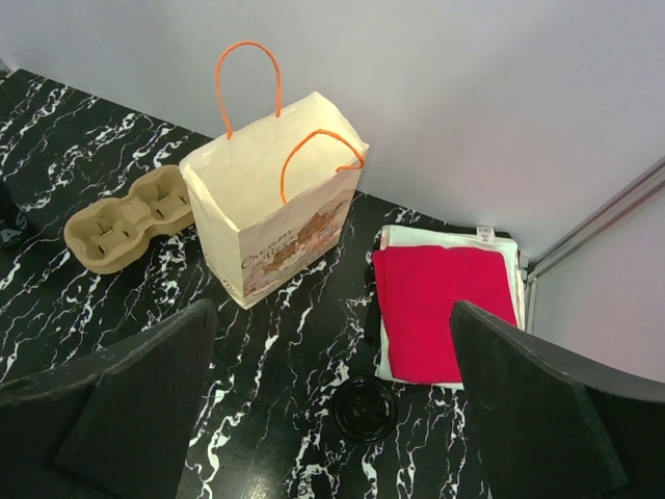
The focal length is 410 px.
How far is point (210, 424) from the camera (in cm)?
58.6
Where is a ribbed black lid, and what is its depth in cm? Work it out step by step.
Position in the image: (364, 404)
Endpoints: (365, 376), (365, 443)
Span in pixels = 443 - 376 = 67 px
True span ≈ 9.4 cm
Depth = focal length * true span / span in pixels = 410 * 9.4 / 67 = 57.5 cm
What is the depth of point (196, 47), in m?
0.646
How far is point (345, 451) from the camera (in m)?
0.593
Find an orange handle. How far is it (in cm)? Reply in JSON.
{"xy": [255, 44], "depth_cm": 58.3}
